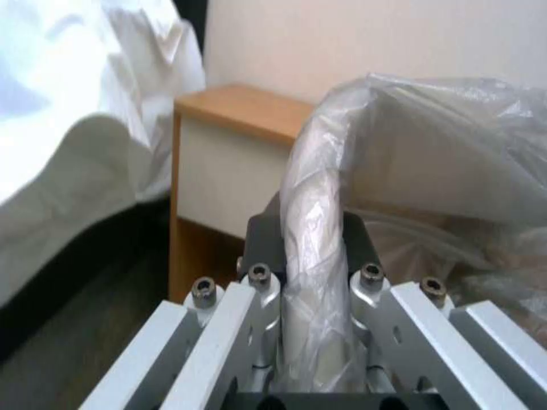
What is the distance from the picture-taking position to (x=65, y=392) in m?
0.533

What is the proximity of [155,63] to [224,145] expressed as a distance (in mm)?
210

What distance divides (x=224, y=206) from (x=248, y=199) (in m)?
0.046

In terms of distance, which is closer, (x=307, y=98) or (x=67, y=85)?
(x=67, y=85)

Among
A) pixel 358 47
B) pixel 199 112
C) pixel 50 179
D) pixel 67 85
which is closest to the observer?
pixel 67 85

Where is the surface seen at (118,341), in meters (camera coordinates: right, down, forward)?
(-0.359, 0.235, 0.644)

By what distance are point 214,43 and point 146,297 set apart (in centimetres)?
54.8

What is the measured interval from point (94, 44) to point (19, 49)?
0.149 feet

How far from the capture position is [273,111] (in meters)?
0.558

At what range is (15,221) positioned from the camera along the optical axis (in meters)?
0.273

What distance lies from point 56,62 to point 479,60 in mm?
790

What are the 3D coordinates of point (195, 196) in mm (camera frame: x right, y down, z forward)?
(-143, -13, 511)

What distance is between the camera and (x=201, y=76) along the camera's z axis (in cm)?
72.2

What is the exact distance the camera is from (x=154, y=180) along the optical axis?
1.815ft

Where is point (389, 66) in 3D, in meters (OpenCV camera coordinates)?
(0.284, -0.258, 0.686)

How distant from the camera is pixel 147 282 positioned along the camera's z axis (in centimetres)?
79.0

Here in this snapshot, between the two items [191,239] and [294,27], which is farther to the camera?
[294,27]

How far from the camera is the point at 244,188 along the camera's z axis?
48.4 centimetres

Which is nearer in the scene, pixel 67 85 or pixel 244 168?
pixel 67 85

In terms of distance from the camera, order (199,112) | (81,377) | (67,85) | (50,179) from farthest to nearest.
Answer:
1. (81,377)
2. (199,112)
3. (50,179)
4. (67,85)

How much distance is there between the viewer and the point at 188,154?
48.8cm

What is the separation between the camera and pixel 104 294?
672mm

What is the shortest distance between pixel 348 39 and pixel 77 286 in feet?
2.268
